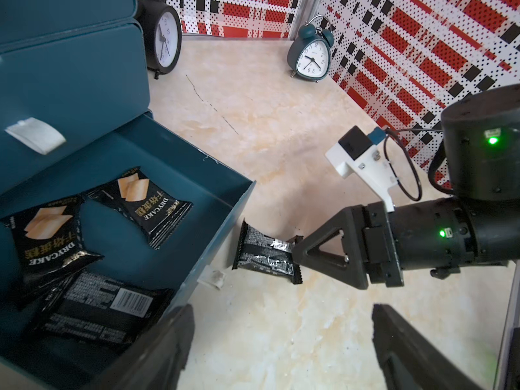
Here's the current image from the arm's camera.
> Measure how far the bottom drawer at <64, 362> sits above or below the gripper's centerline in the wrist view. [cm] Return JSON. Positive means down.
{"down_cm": 8.6}
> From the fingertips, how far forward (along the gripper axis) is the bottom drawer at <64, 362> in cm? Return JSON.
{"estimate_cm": 2.7}
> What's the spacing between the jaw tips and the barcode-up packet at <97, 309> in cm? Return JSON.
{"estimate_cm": 16.6}
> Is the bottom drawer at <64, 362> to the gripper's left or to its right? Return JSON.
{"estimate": "left"}
